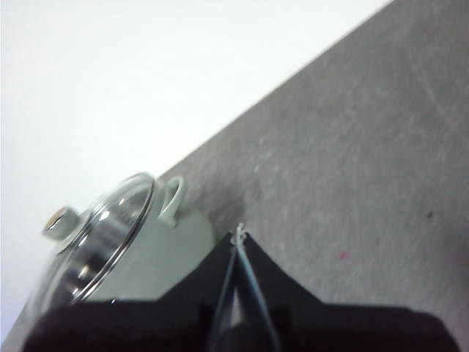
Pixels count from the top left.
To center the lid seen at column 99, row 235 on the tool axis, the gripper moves 203 mm left and 183 mm down.
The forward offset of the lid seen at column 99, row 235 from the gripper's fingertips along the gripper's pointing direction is 302 mm.
